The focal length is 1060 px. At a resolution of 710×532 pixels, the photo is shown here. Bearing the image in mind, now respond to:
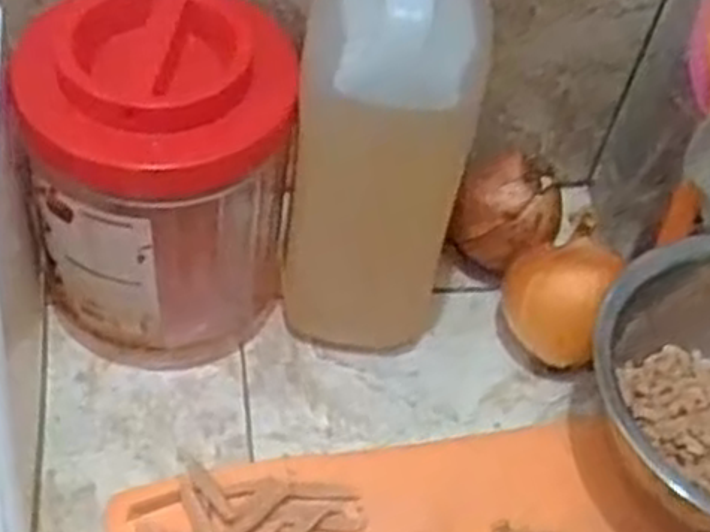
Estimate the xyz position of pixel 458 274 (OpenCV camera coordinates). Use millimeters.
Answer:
(66, 6, 699)

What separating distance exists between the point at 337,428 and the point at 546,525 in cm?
12.7

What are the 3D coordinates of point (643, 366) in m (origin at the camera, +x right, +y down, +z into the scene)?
(0.168, 0.060, 0.636)

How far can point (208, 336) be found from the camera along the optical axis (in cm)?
61.4

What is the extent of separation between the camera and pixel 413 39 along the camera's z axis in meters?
0.481

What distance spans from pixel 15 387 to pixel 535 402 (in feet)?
0.985

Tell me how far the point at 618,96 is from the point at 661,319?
15.0 centimetres

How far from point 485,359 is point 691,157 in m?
0.162

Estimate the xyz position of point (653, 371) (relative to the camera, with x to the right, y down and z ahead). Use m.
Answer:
(0.173, 0.063, 0.633)

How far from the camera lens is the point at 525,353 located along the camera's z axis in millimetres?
651

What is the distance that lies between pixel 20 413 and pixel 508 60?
349 millimetres

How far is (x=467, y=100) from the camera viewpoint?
20.42 inches

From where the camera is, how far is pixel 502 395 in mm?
634

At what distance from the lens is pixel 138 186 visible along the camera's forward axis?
524mm

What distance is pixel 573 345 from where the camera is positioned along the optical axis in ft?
2.021

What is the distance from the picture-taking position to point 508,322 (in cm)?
63.6

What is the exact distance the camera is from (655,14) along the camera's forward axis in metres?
0.656
